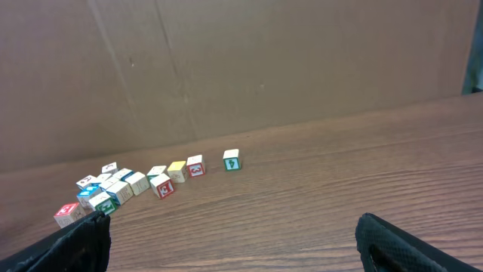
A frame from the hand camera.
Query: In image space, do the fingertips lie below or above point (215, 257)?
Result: Above.
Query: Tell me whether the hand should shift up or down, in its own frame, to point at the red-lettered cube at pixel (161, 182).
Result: Down.
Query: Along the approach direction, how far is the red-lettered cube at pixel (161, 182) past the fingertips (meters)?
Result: 0.291 meters.
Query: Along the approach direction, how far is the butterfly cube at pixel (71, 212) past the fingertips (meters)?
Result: 0.244 meters.
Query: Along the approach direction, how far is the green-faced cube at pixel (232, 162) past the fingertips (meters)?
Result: 0.340 meters.
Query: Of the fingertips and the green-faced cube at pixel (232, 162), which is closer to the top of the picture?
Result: The green-faced cube at pixel (232, 162).
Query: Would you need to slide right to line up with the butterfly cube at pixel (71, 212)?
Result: Nope.
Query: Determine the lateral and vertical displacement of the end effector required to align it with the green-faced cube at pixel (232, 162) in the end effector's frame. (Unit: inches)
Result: Left: 0.7 inches, down: 6.9 inches.
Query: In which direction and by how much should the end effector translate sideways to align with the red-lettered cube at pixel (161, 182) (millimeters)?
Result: Left: 141 millimeters.
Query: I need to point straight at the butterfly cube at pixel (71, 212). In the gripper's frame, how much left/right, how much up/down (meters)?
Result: Left: 0.285 meters, down: 0.218 meters.
